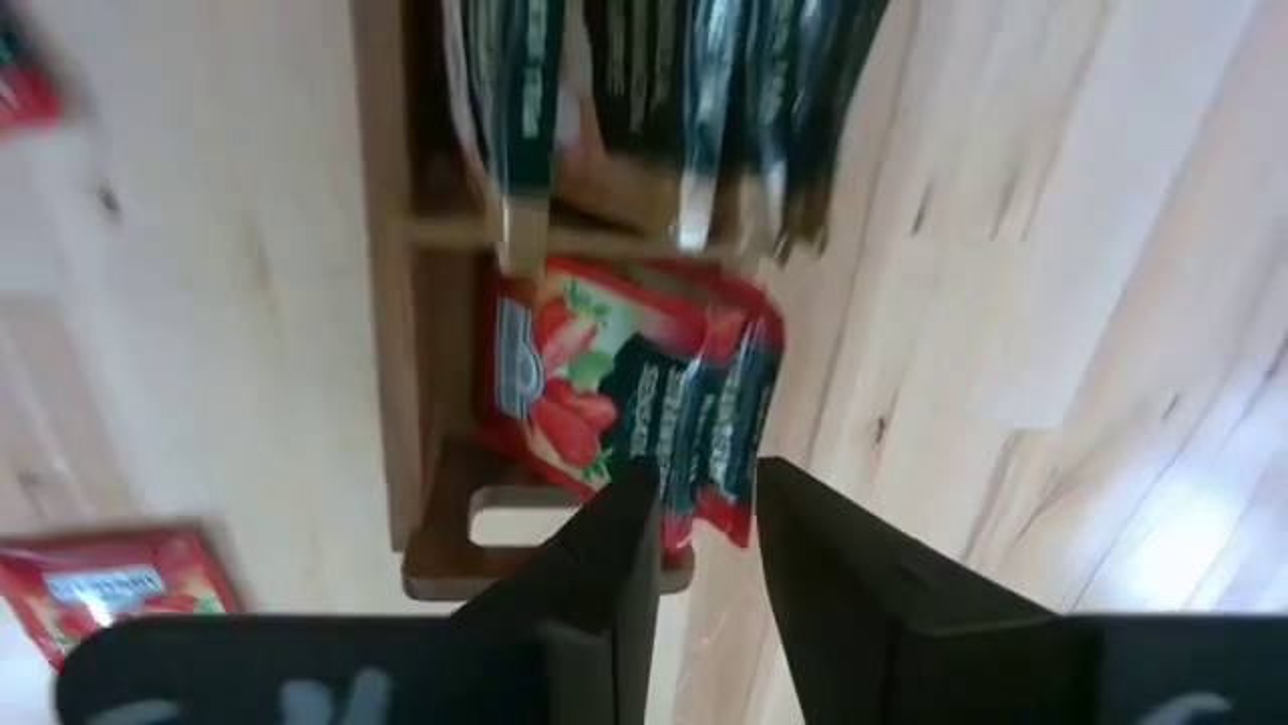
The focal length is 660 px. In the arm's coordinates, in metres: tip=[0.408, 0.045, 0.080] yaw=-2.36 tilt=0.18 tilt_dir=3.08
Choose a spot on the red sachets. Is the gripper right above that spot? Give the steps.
Red sachets: at (602, 383)
Spot straight below the gripper: (679, 382)
Offset right in the picture ~ -0.016 m
Offset up in the picture ~ -0.005 m
Picture right, in the arm's axes = (cos(yaw), sin(yaw)) = (cos(-2.36), sin(-2.36)) = (-0.710, -0.704)
Picture up, in the arm's axes = (-sin(yaw), cos(yaw)) = (0.704, -0.710)
Move = offset right * picture right + offset up * picture up = -0.016 * (-0.710, -0.704) + (-0.005) * (0.704, -0.710) = (0.008, 0.015) m
Target = tip + move = (0.408, 0.045) + (0.008, 0.015) = (0.416, 0.060) m
Length of the move = sqrt(0.008**2 + 0.015**2) = 0.017 m
Lined up (within 0.02 m)? 0.017 < 0.02, so yes
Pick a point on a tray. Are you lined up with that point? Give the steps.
Tray: at (435, 554)
Spot straight below the gripper: (679, 382)
Offset right in the picture ~ -0.056 m
Offset up in the picture ~ -0.043 m
Picture right, in the arm's axes = (cos(yaw), sin(yaw)) = (cos(-2.36), sin(-2.36)) = (-0.710, -0.704)
Picture up, in the arm's axes = (-sin(yaw), cos(yaw)) = (0.704, -0.710)
Move = offset right * picture right + offset up * picture up = -0.056 * (-0.710, -0.704) + (-0.043) * (0.704, -0.710) = (0.009, 0.070) m
Target = tip + move = (0.408, 0.045) + (0.009, 0.070) = (0.417, 0.115) m
Length of the move = sqrt(0.009**2 + 0.070**2) = 0.071 m
Lined up (within 0.02 m)? 0.071 >= 0.02, so no
